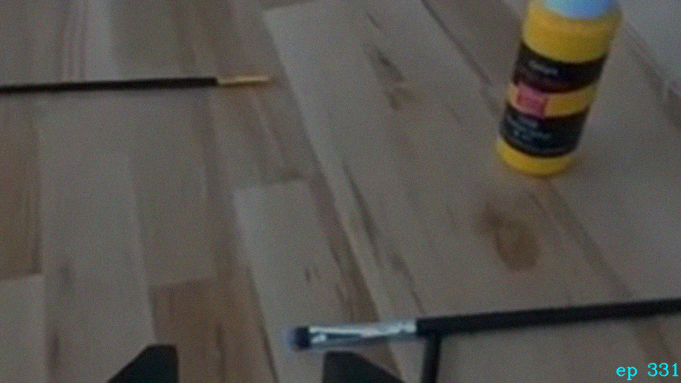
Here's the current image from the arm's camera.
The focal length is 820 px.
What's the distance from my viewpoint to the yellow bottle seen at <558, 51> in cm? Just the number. 34.4
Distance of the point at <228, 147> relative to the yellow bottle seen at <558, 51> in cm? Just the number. 15.0
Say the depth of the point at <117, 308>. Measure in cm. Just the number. 32.3
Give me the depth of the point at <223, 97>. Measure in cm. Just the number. 42.6
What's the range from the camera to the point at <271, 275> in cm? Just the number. 34.0
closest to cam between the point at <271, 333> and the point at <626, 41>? point at <271, 333>
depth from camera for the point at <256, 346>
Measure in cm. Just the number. 31.3
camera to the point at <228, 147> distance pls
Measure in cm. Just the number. 39.6
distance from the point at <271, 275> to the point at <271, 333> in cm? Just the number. 3.0
